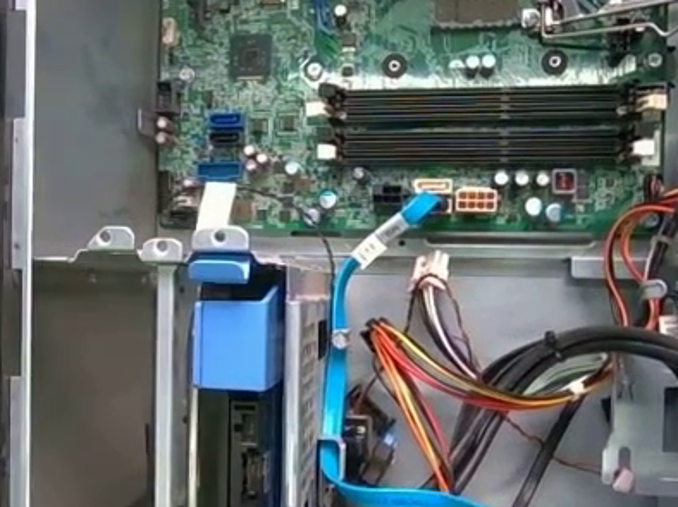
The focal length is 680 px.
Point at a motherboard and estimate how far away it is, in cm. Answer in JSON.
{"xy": [382, 36], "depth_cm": 33.1}
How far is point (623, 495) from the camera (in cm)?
32.8
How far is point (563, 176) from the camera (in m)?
0.312
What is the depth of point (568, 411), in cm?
32.9
